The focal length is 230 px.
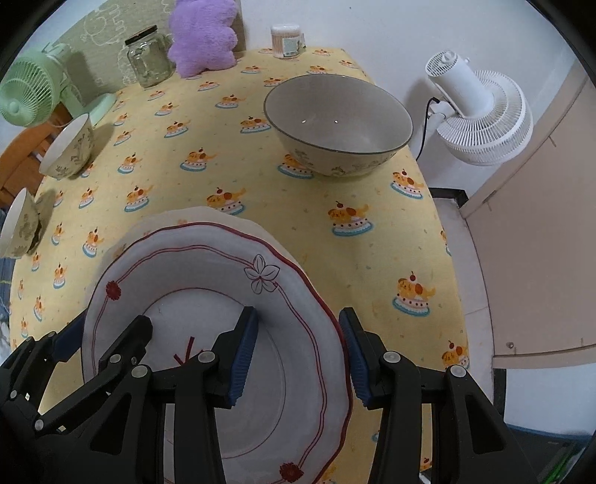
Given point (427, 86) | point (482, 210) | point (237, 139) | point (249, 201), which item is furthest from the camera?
point (482, 210)

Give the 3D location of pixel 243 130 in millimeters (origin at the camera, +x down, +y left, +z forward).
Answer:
(-148, 63, 239)

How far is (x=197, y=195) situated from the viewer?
208 mm

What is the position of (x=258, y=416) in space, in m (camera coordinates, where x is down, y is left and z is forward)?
(0.096, 0.023, 0.111)

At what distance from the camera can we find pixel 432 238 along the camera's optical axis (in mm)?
193

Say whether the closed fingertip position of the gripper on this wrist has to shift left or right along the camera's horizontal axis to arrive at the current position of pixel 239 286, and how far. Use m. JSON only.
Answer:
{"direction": "left", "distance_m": 0.032}

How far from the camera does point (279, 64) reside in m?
0.306

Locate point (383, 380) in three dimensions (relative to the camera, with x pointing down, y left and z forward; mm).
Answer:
(44, -31, 68)

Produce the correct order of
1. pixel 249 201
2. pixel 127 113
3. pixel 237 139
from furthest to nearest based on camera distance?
pixel 127 113, pixel 237 139, pixel 249 201

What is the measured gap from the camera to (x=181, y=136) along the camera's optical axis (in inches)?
9.53

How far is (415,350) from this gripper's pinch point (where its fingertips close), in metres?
0.110

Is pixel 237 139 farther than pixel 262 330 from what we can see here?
Yes

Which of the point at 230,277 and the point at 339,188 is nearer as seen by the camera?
the point at 230,277

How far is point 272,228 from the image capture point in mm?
194

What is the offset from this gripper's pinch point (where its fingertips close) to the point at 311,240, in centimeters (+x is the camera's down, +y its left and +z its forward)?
(-4.9, -1.2, 6.2)

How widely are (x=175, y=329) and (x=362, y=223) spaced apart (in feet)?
0.560

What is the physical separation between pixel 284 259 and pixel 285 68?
37.6 cm

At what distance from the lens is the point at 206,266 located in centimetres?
12.3

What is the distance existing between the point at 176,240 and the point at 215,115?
22.8cm

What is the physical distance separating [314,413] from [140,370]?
0.083 meters

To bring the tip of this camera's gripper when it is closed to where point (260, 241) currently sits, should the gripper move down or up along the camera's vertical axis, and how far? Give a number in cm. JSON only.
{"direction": "up", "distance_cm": 4.4}

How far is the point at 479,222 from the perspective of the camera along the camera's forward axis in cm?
90.4

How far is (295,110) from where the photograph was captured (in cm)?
18.8

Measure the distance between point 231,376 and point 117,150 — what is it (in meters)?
0.366

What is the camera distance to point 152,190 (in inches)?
8.40

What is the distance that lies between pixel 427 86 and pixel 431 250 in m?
0.593
